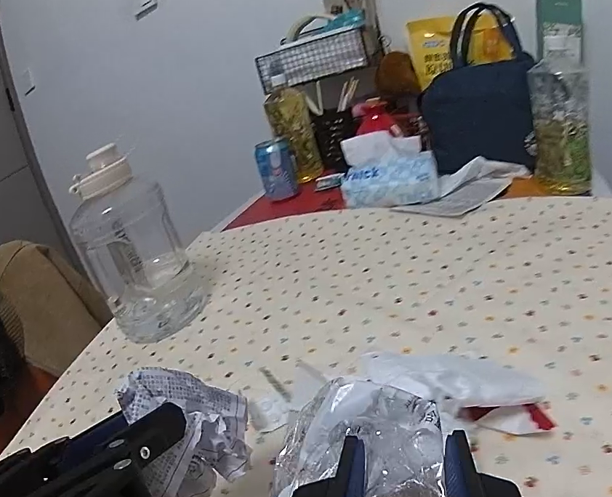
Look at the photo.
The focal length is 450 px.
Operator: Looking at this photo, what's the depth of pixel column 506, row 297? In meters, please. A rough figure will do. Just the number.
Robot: 0.38
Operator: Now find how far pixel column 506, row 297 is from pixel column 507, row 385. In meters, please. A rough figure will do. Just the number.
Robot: 0.16
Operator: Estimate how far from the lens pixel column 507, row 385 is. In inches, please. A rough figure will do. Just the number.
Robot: 10
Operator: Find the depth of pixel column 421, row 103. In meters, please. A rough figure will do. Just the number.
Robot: 0.73
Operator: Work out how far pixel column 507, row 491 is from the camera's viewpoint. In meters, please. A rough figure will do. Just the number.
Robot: 0.08
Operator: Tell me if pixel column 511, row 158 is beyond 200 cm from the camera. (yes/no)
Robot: No
